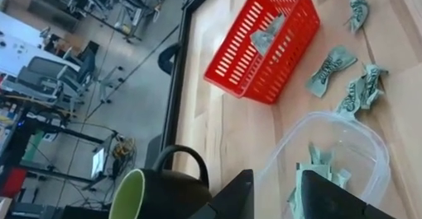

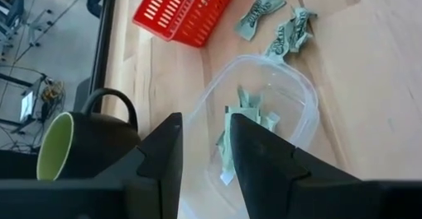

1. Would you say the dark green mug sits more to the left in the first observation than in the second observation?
No
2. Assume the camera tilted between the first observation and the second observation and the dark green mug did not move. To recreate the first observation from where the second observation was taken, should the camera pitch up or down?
Up
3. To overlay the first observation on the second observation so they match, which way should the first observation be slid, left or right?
Left
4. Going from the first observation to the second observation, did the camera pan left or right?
Right
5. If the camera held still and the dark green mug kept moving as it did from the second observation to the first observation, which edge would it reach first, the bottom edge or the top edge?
The bottom edge
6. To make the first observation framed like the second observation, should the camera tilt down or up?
Down
